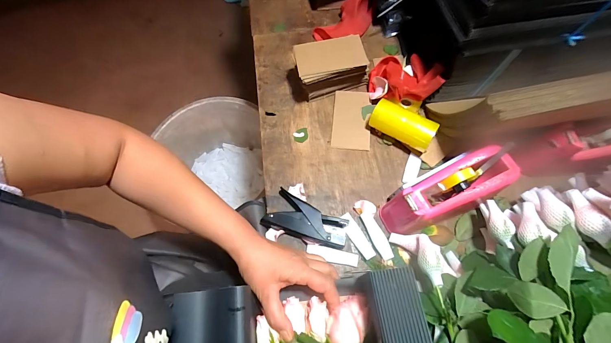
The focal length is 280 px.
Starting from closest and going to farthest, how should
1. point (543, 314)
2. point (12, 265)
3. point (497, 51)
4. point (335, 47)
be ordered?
point (12, 265) < point (543, 314) < point (497, 51) < point (335, 47)

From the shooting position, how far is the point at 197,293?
0.366 meters

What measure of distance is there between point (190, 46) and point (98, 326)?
2.225 m

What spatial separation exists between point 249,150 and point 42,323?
1.234 metres

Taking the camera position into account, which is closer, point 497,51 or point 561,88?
point 561,88

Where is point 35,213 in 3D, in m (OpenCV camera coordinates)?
(-0.197, 0.030, 0.204)

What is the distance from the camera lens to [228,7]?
1852mm

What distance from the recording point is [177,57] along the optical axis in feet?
7.107

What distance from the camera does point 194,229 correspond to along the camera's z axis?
0.361 m

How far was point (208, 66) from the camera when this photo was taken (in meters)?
2.049

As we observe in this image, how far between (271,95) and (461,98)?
40.2 cm

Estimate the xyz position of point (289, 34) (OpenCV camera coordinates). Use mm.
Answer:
(-40, -334, 680)

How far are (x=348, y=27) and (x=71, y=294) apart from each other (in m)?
0.677

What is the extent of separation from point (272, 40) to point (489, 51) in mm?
455

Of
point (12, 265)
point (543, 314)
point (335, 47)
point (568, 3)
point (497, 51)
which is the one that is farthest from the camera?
point (335, 47)

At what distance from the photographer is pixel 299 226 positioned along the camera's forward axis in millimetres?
491

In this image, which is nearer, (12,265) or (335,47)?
(12,265)

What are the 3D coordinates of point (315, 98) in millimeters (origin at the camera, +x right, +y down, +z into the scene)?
(21, -159, 606)

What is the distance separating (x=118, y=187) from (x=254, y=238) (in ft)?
0.593

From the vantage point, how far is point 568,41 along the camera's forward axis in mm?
452

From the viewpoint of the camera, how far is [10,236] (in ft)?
0.588

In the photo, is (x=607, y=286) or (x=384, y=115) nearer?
(x=607, y=286)

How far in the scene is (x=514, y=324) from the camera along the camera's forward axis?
0.335 meters
